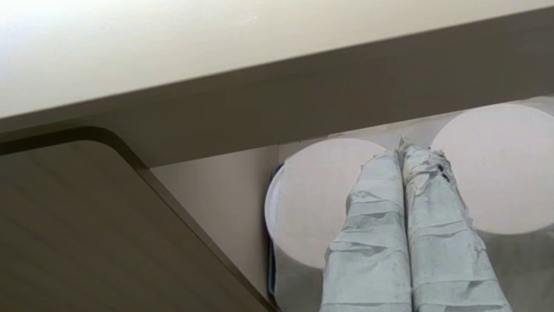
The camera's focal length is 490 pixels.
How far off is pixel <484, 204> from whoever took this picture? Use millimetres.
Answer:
695 mm.
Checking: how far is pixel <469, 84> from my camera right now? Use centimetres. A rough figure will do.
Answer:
Pixel <469, 84> sits about 39 cm away.
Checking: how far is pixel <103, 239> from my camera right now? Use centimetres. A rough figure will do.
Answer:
58 cm or so.
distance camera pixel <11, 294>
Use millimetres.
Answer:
Estimated at 702 mm.
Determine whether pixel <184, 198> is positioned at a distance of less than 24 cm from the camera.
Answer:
No
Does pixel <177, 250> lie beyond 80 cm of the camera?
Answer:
No
